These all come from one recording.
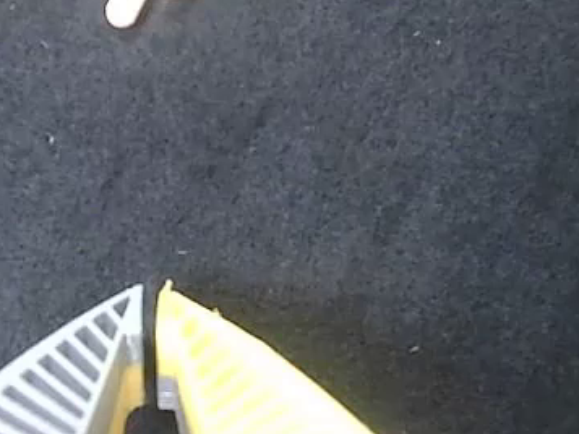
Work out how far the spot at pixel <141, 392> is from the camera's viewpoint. ~119 mm.
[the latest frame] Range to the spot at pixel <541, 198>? ~140 mm.
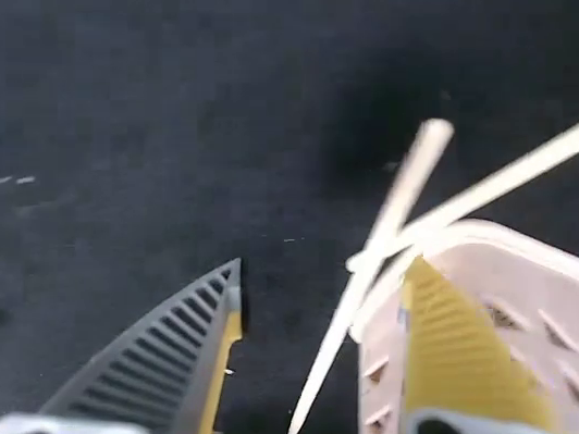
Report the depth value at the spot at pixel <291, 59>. ~123 mm.
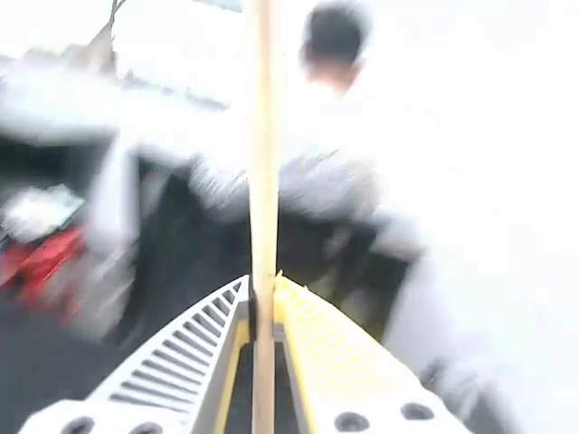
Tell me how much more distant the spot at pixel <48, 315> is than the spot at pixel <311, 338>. ~463 mm.
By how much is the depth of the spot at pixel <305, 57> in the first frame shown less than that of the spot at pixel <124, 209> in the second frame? 23 mm.
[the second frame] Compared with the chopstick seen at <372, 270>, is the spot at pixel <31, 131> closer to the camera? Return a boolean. True
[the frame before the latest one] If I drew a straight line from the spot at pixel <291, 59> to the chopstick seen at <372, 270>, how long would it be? ~79 mm.
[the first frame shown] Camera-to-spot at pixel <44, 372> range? ~102 mm.
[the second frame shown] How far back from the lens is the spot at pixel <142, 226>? ~163 mm.
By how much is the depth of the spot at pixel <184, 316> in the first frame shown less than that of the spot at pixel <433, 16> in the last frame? 991 mm.
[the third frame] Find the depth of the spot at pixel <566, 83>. ~876 mm.
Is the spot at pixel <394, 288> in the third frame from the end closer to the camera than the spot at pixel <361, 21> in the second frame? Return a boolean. False
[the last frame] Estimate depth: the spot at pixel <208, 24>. ~1797 mm.
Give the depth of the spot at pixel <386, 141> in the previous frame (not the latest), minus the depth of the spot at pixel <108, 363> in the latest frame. -374 mm.
